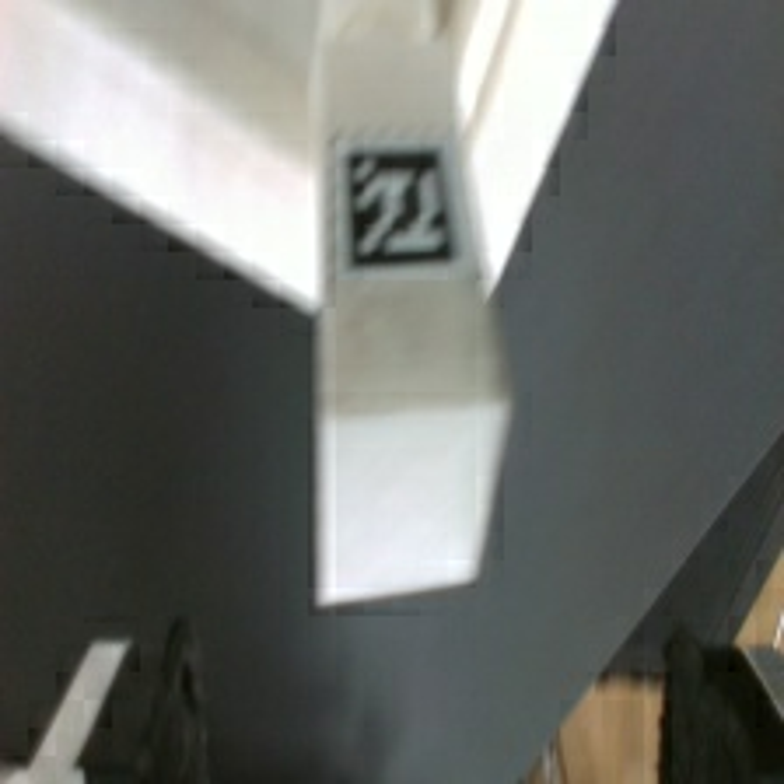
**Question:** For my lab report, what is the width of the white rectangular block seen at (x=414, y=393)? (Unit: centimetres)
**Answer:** 3.2 cm

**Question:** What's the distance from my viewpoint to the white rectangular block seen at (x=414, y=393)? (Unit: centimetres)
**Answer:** 9.2 cm

